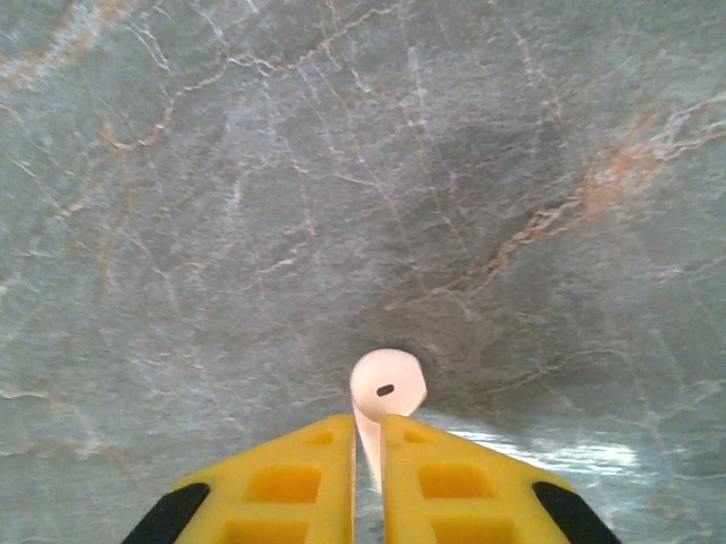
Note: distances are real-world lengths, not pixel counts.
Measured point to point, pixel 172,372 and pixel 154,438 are 1 in apart.
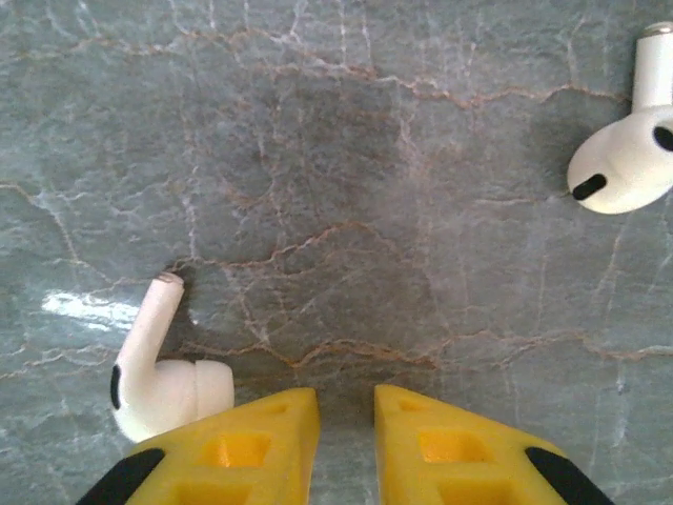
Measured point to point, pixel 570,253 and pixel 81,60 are 4 in apart.
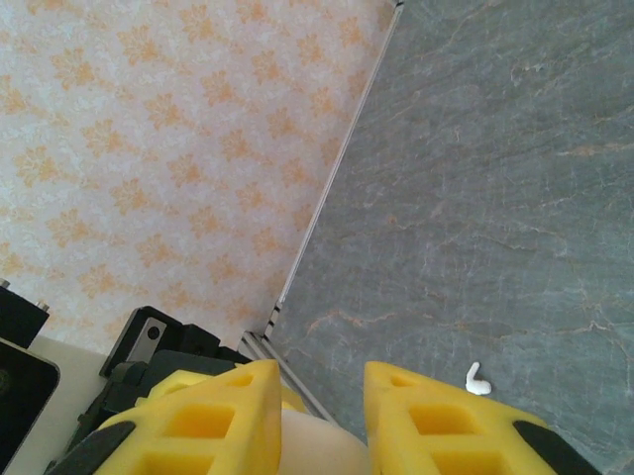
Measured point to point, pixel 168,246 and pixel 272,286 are 9 in apart.
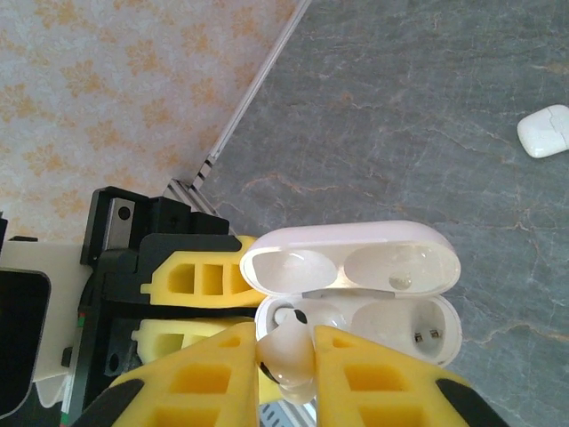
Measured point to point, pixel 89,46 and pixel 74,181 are 9 in apart.
